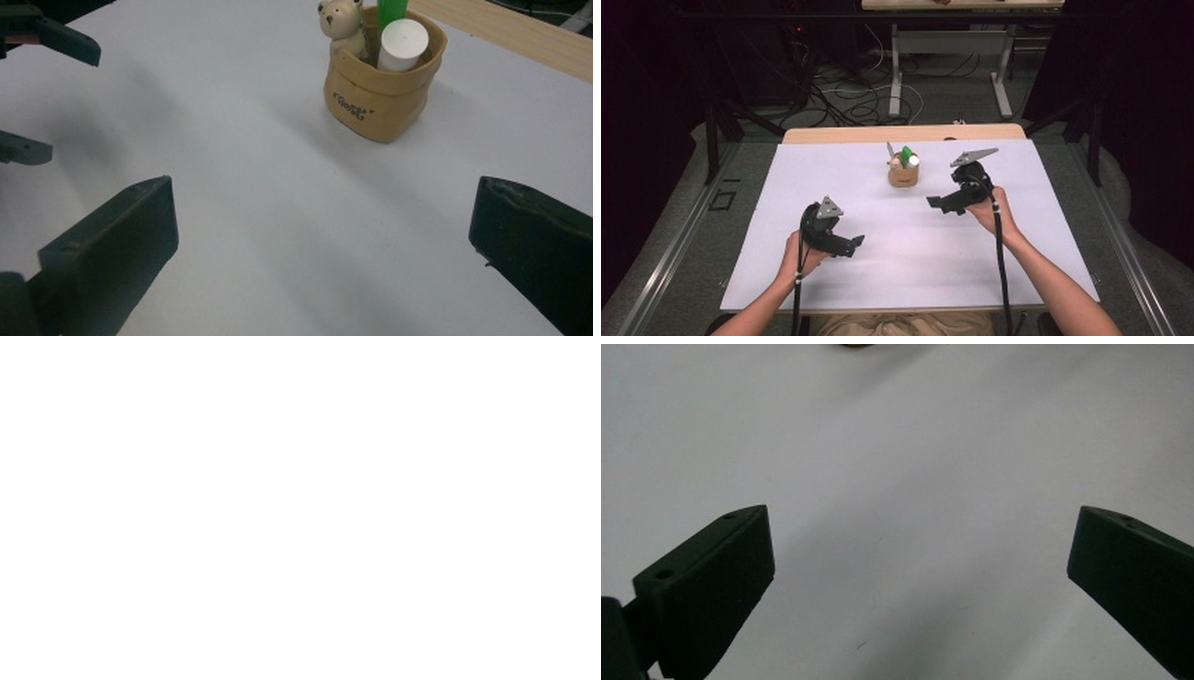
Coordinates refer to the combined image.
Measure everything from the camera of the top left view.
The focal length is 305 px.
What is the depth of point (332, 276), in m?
0.203
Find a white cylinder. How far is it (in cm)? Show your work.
Pixel: (400, 44)
Opposite edges: (400, 71), (407, 18)
Span in pixels = √((407 - 400)² + (71 - 18)²) = 53 px
Physical span ≈ 3.1 cm
Distance = focal length × physical span / span in pixels = 305 × 3.1 / 53 = 17.8 cm
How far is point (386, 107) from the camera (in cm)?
21.8
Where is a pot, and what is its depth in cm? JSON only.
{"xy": [376, 98], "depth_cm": 21.4}
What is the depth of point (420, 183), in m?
0.233
